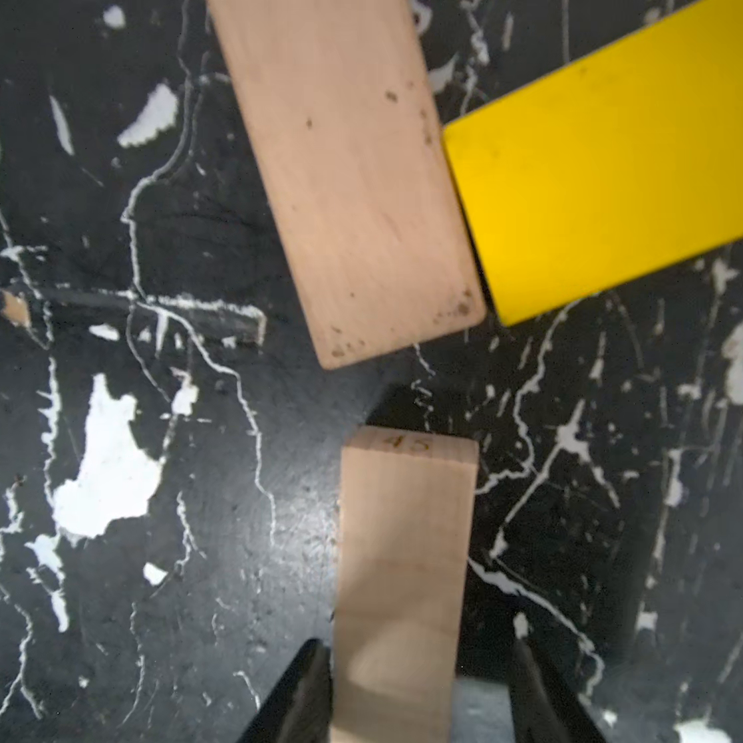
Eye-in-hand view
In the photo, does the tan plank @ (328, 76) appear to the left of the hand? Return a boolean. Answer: true
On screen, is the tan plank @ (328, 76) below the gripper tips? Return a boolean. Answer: false
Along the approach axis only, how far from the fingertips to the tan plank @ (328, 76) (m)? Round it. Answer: 0.02 metres
